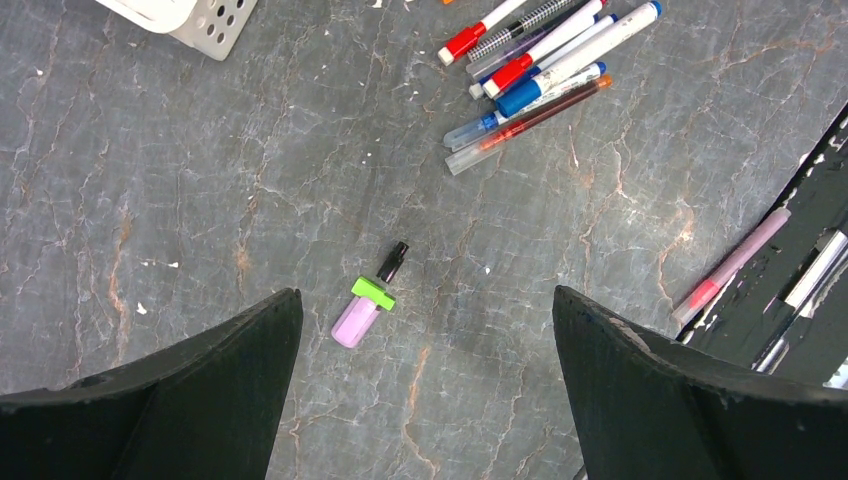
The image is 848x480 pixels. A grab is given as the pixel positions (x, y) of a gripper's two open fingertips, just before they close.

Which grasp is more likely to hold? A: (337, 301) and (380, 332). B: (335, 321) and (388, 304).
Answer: A

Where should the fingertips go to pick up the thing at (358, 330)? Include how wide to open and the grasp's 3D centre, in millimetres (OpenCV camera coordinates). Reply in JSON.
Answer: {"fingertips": [[338, 297], [385, 328]], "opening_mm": 45, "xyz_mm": [-56, 58, 349]}

